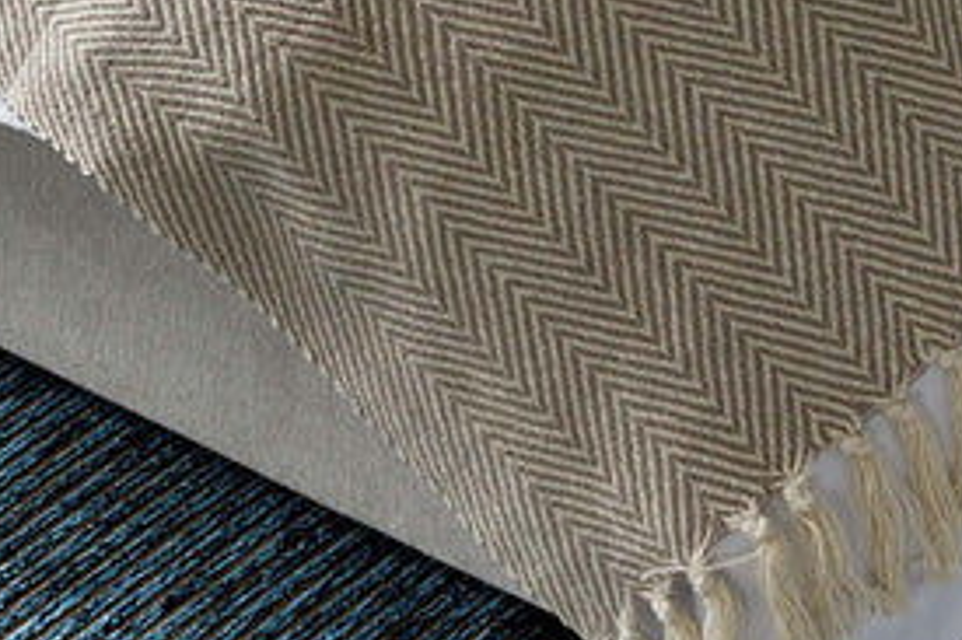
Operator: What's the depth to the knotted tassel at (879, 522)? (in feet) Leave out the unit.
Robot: 5.6
